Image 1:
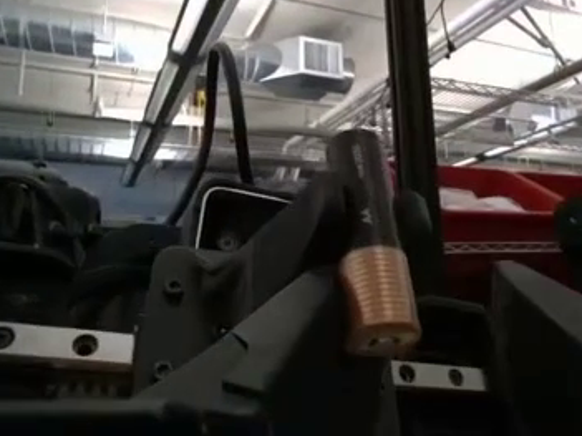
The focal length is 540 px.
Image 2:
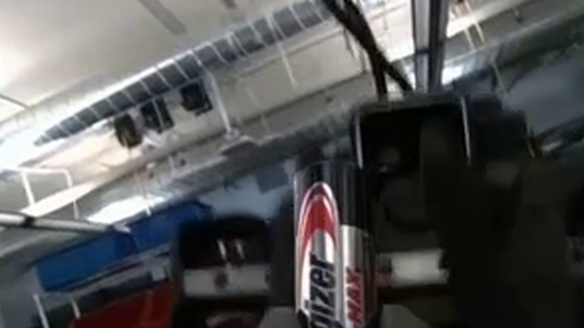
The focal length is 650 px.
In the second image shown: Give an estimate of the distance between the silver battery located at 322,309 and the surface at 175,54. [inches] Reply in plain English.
The distance from the silver battery located at 322,309 to the surface at 175,54 is 157.3 inches.
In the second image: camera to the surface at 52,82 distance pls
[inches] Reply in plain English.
From the lens, the surface at 52,82 is about 157.7 inches away.
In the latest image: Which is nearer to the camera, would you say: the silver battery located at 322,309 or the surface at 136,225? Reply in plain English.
Of the silver battery located at 322,309 and the surface at 136,225, the camera is closer to the silver battery located at 322,309.
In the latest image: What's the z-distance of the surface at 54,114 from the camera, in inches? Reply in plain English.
The surface at 54,114 lies at roughly 158.8 inches from the camera.
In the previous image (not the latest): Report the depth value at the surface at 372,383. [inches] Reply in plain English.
From where the picture was taken, the surface at 372,383 is about 5.3 inches away.
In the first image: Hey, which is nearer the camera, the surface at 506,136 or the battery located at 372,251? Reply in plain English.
Between the surface at 506,136 and the battery located at 372,251, the one closer to the camera is the battery located at 372,251.
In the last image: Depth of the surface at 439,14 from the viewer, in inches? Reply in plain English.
Judging by eye, the surface at 439,14 is 137.1 inches from the camera.
